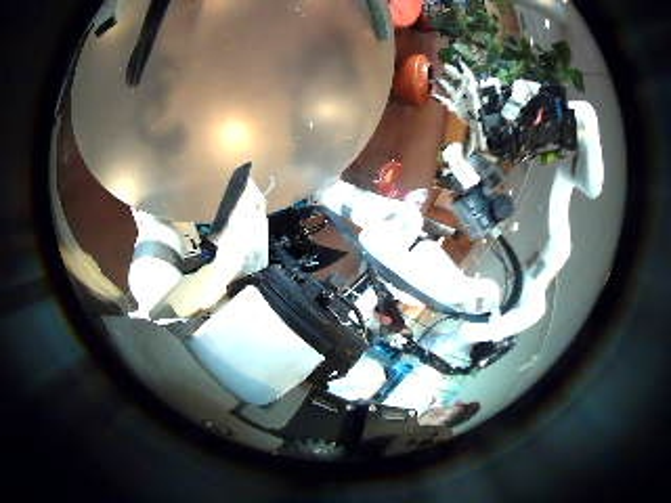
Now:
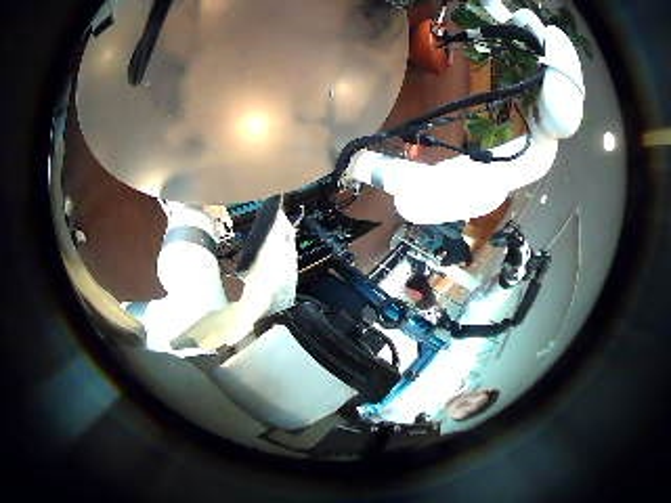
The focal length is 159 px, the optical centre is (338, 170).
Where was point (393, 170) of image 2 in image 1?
[362, 202]
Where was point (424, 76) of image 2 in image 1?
[405, 108]
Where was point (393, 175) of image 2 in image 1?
[362, 207]
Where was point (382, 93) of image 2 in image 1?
[360, 127]
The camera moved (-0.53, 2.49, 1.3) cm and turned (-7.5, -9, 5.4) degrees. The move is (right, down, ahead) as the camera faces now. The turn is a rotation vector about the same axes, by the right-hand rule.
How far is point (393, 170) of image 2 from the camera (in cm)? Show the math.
Same point in image 1: (362, 202)
Lens distortion: small
With the camera's turn undone = (362, 202) rotated by (7.5, 9, -5.4) degrees = (390, 178)
Disparity in y = 178 - 170 = 8 px, too small to triangulate
Estimated depth ≈ 36.8 cm
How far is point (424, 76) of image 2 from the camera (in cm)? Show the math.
Same point in image 1: (405, 108)
Lens distortion: too large to triangulate
Estimated depth ≈ 190.6 cm
